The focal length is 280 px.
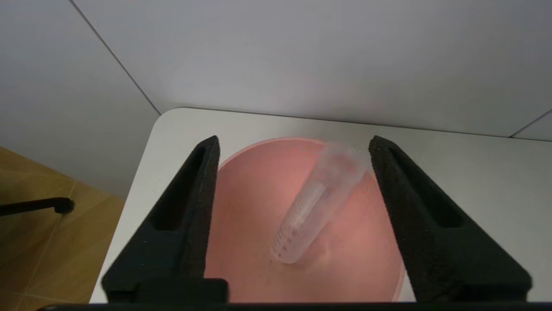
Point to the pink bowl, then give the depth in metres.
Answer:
(254,242), 0.248 metres

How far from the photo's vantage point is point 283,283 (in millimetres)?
231

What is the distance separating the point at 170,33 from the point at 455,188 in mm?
298

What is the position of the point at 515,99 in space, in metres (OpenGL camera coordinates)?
(0.209, 0.047, -0.237)

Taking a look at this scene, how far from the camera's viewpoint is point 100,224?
1.042m

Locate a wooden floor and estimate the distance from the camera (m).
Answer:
[35,225], 1.060 m

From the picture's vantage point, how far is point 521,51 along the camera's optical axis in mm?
193

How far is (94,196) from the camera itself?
1.094 meters

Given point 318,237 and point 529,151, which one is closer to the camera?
point 318,237

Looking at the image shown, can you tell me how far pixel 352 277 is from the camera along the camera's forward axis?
0.702ft

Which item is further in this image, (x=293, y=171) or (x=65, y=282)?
(x=65, y=282)

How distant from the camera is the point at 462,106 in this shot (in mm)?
255

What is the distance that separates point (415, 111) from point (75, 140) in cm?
52.9

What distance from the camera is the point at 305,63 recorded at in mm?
235

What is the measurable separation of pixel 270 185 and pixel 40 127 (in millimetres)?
429

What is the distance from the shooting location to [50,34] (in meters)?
0.243

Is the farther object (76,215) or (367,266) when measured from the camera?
(76,215)

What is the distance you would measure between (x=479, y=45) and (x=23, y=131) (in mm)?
639

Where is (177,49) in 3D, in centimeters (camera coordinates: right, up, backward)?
(-8.3, 9.0, -24.0)

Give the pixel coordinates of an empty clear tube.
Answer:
(310, 207)
